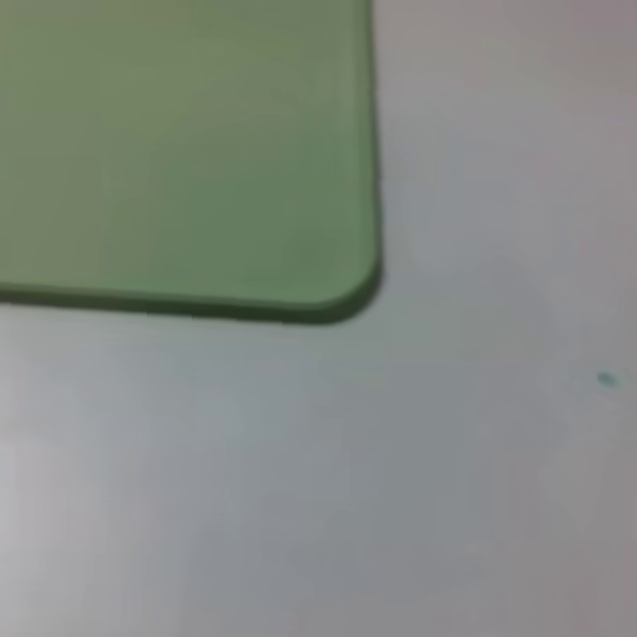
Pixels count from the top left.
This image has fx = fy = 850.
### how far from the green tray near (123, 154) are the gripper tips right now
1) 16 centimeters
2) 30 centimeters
2)

